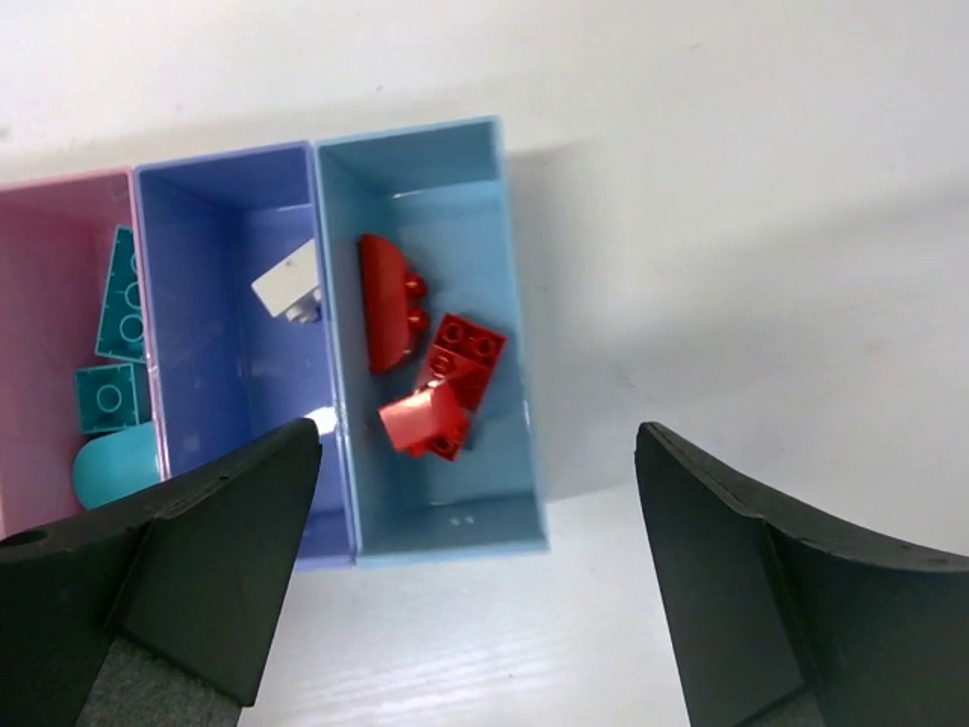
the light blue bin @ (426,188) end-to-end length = 16.5 centimeters
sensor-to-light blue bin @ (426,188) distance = 29.7 centimeters
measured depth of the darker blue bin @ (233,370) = 29.0 centimeters
